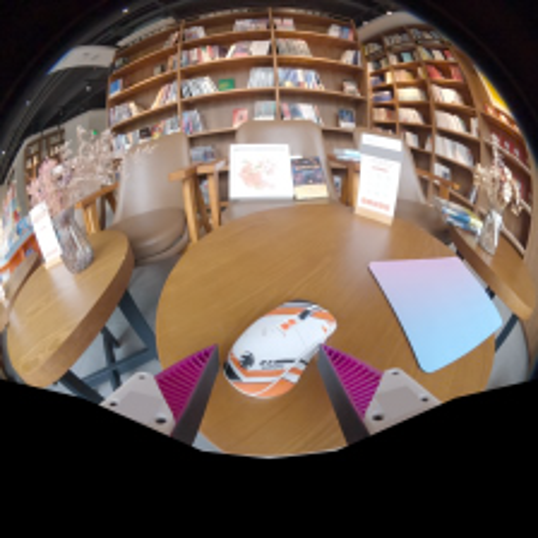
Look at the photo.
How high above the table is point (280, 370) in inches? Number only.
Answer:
1.0
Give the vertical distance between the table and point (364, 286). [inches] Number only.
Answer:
0.0
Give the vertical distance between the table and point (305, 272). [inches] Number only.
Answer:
0.0
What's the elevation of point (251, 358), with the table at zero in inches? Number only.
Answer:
1.2
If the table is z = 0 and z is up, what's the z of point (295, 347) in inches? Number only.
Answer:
1.1
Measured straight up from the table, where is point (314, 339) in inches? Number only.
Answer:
1.0
